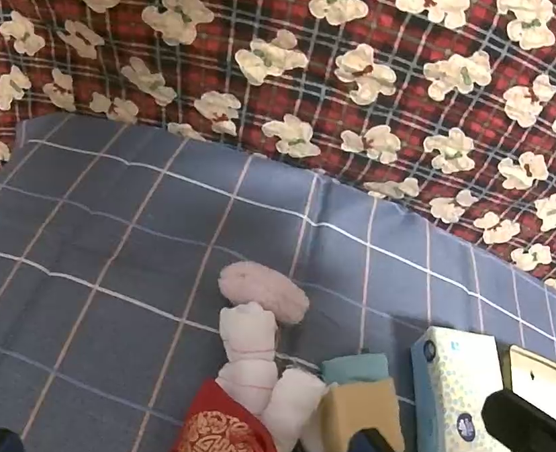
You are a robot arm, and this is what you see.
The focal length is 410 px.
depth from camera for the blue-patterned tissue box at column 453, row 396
334 mm.
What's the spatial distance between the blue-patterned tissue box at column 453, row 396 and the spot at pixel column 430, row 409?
27 mm.
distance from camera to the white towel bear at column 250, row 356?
306 mm.
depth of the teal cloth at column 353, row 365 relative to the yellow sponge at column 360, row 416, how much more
86 mm.
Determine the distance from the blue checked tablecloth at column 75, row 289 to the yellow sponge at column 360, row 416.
277 mm.
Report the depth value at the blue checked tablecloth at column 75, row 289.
346 mm.
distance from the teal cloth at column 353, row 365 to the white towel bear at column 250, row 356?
115 mm.
